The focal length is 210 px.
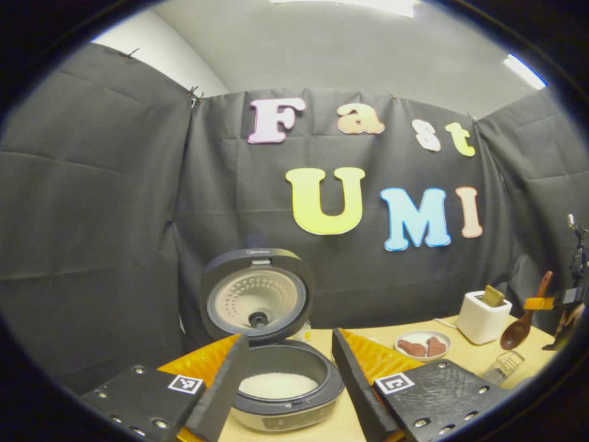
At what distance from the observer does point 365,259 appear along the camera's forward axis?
2.718 ft

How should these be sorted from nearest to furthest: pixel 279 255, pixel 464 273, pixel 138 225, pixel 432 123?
pixel 279 255 → pixel 138 225 → pixel 464 273 → pixel 432 123

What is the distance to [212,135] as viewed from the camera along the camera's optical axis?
0.96 m

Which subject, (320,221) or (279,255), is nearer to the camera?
(279,255)

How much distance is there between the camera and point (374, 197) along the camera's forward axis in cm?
86.7

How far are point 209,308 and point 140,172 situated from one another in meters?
0.72

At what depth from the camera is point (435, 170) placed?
2.878 feet

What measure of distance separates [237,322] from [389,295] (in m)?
0.68

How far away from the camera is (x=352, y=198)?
863 millimetres

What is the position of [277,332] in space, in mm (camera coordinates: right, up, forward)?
(-37, -283, 406)

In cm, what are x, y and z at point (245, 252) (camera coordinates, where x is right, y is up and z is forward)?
(-8.7, -6.3, 36.1)

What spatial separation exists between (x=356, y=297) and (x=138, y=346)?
945mm

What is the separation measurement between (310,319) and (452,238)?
81.6cm

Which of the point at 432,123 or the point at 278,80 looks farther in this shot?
the point at 278,80

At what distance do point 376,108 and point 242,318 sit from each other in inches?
50.03

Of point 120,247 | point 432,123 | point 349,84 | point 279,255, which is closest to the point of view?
point 279,255

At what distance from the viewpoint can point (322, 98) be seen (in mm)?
996

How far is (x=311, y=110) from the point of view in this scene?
97.9 cm

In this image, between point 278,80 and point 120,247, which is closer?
point 120,247

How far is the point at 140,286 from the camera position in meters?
0.61

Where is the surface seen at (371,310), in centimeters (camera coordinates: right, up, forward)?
(34.0, -44.0, 79.4)

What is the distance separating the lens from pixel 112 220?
538 millimetres

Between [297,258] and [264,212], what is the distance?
0.53m
